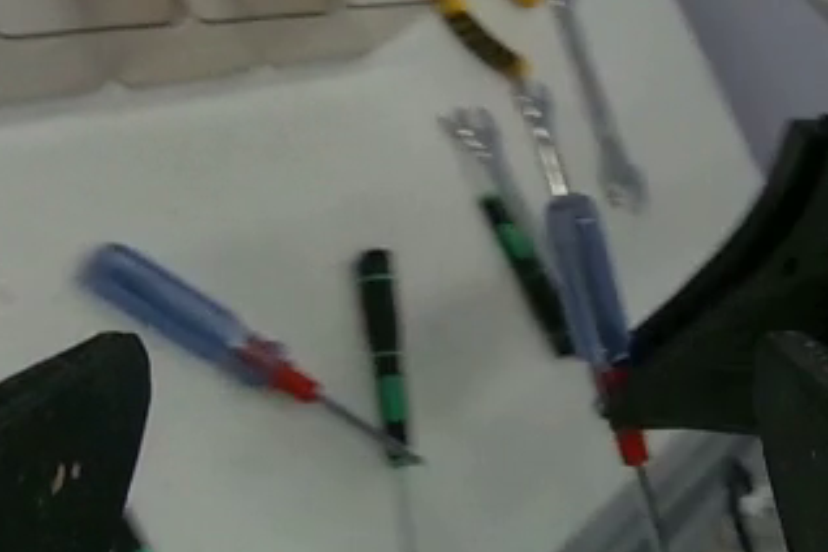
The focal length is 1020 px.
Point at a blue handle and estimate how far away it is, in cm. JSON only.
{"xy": [594, 311], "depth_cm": 34.4}
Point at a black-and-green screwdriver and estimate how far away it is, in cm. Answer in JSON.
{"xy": [373, 266], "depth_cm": 45.8}
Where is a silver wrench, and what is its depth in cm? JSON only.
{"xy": [623, 186], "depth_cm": 64.8}
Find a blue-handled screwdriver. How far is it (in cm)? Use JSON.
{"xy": [121, 277], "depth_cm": 36.4}
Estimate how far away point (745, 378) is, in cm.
33.9
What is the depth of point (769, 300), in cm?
32.9
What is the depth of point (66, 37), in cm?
32.9
